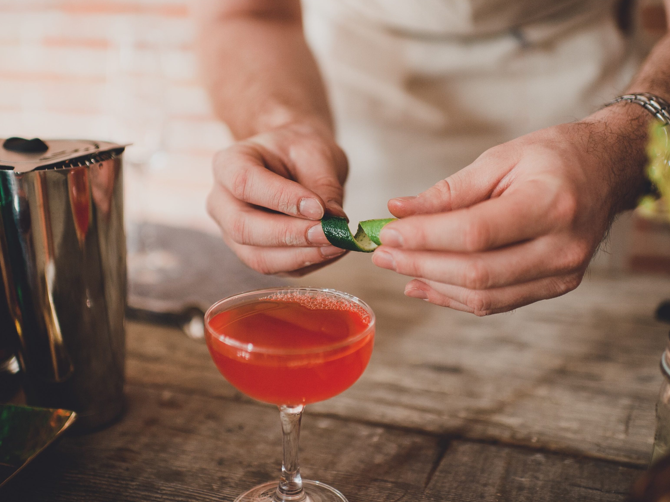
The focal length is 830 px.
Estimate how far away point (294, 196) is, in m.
0.538
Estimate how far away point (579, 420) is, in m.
0.573
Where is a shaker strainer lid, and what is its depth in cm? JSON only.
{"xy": [42, 153], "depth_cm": 53.0}
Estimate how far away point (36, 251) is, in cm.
52.1
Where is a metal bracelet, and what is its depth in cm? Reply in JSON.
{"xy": [658, 111], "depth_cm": 55.5}
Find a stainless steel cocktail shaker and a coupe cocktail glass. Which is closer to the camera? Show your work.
Stainless steel cocktail shaker: pixel (63, 266), depth ≈ 52.7 cm
Coupe cocktail glass: pixel (291, 374), depth ≈ 47.0 cm
Depths: 47.0 < 52.7
Closer: coupe cocktail glass
